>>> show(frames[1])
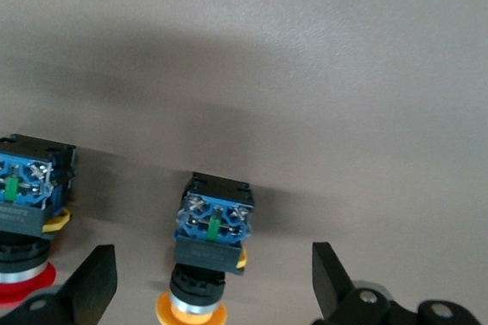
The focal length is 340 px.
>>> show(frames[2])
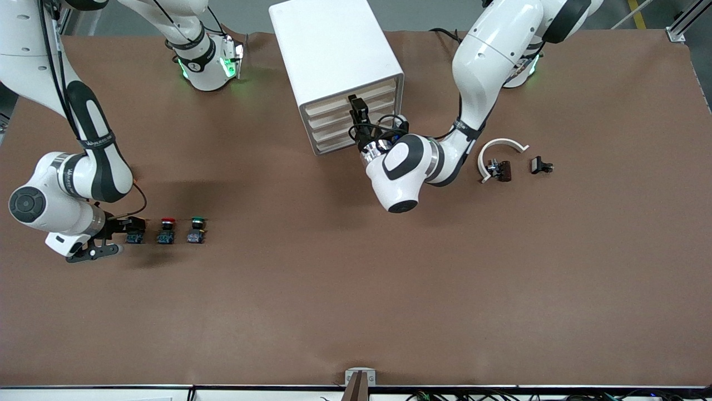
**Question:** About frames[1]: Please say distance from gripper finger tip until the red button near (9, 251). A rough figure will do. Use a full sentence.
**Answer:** The distance separating the red button near (9, 251) from the fingertips is 101 mm.

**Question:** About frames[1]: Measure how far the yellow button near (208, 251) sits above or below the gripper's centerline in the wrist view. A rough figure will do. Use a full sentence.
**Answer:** Measured in the wrist cam image, the yellow button near (208, 251)'s vertical distance from the end effector's aim line is 4 mm down.

